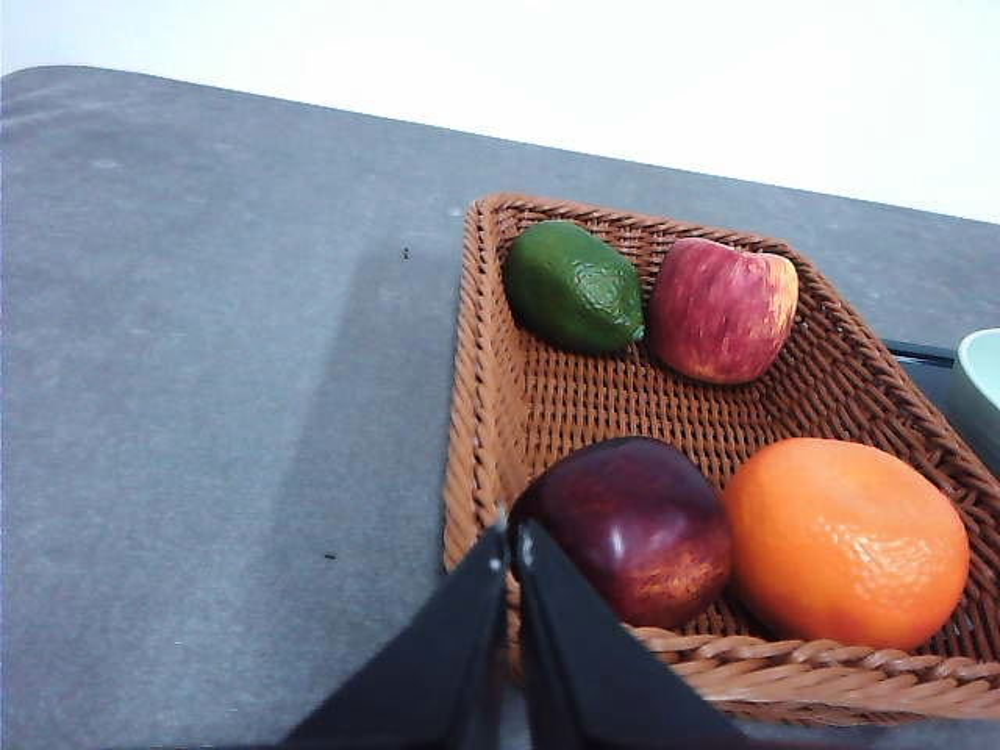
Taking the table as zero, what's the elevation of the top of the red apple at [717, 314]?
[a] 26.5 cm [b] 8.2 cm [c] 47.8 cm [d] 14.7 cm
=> b
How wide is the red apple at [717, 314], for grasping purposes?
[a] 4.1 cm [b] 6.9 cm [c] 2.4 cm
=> b
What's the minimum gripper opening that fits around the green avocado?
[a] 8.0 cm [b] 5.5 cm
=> a
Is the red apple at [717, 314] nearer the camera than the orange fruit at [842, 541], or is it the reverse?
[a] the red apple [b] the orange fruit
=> b
